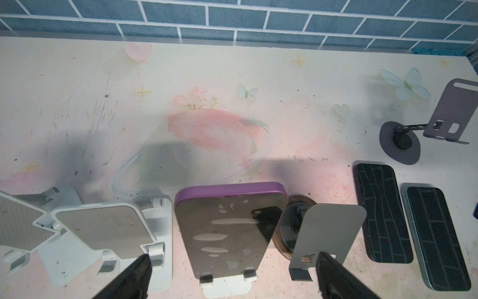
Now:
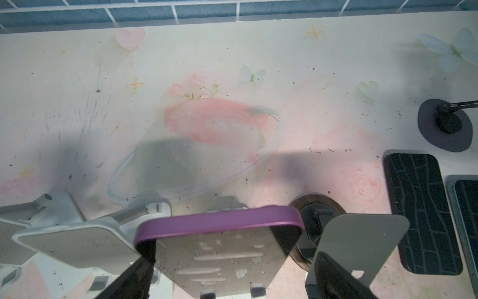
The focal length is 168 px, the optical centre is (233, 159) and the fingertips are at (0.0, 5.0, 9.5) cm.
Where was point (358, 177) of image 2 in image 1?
[333, 182]
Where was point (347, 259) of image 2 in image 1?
[322, 243]
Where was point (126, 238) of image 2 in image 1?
[145, 219]
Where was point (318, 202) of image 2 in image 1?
[300, 202]
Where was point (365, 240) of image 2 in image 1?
[335, 226]
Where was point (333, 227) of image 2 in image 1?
[310, 215]
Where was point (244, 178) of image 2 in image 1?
[238, 179]
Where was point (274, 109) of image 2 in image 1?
[264, 122]
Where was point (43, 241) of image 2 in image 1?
[75, 217]
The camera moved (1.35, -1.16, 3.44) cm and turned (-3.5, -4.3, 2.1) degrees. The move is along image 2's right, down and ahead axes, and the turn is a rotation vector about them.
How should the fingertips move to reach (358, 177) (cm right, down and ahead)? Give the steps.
In image 1: (333, 182)
Lens distortion: small
With the camera's turn undone = (333, 182) rotated by (3.5, 4.3, -2.1) degrees = (351, 168)
Parallax in y = 168 - 177 = -9 px, too small to triangulate
Depth ~ 24.3 cm
Right of the camera ~ 18.2 cm
Down from the camera ~ 2.3 cm
Offset = (right, down, depth) - fingertips = (18.2, 2.3, 24.3) - (0.0, 5.0, 9.5) = (18.2, -2.7, 14.8) cm
Between the fingers? no
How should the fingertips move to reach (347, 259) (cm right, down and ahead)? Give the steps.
In image 1: (322, 243)
Lens distortion: small
With the camera's turn undone = (322, 243) rotated by (3.5, 4.3, -2.1) degrees = (339, 230)
Parallax in y = 230 - 259 = -29 px
Pixels from centre = 230 - 159 = 71 px
Depth = (focal length * move down - pixels from centre * move ahead) / parallax = (168 * (-1.16) - 71 * 3.44) / (-29) = (-194.88 - 244.24) / (-29) = -439.12 / (-29) = 15.1 cm
Right of the camera ~ 10.3 cm
Down from the camera ~ 8.4 cm
Offset = (right, down, depth) - fingertips = (10.3, 8.4, 15.1) - (0.0, 5.0, 9.5) = (10.3, 3.4, 5.6) cm
Between the fingers? no
